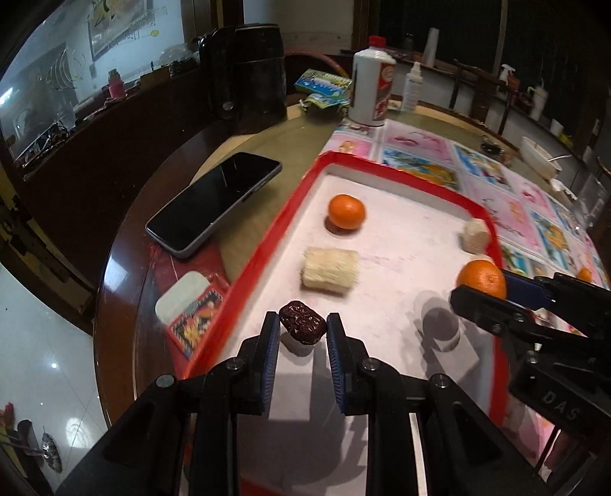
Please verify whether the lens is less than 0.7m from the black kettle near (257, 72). Yes
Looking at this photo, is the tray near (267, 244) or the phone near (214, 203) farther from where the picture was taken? The phone
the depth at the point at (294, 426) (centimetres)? 11.7cm
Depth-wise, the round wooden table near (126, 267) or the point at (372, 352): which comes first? The point at (372, 352)
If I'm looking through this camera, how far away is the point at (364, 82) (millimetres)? 316mm
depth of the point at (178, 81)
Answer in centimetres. 80.1cm
